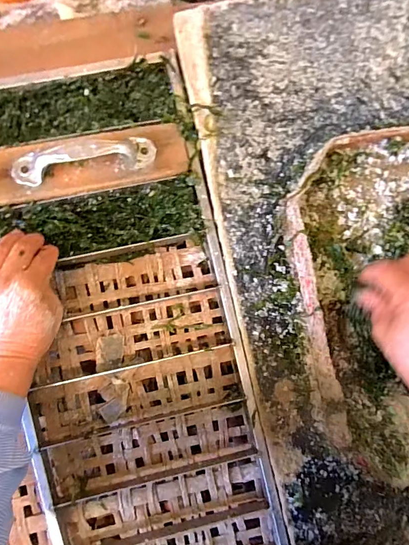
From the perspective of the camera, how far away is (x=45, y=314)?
12.35 inches

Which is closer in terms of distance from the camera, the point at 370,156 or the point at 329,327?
the point at 329,327

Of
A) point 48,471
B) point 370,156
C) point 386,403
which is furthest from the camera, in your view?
point 370,156

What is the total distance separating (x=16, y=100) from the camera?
0.401 m

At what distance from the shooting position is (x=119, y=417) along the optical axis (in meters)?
0.361

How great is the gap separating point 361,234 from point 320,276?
0.065 meters

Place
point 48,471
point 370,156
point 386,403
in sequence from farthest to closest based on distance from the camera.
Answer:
point 370,156 > point 386,403 > point 48,471

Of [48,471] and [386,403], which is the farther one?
[386,403]

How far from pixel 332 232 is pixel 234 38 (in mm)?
226

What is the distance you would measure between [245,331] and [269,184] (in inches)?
6.21

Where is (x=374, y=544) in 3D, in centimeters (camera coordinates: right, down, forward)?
(19.3, 30.9, 34.9)

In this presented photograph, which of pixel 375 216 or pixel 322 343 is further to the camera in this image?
pixel 375 216

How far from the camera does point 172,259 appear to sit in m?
0.404

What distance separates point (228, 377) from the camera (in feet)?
1.286

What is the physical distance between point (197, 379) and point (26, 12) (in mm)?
507

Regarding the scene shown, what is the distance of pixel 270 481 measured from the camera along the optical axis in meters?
0.347

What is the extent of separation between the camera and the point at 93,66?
41.1cm

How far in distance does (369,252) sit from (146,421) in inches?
11.94

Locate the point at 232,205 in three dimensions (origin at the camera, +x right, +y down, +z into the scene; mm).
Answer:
(27, -63, 386)

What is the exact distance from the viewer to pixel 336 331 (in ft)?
1.226

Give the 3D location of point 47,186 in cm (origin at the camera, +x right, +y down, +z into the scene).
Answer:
(-16.2, -8.2, 36.7)

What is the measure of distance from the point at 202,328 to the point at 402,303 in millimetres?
199

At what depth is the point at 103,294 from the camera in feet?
1.274
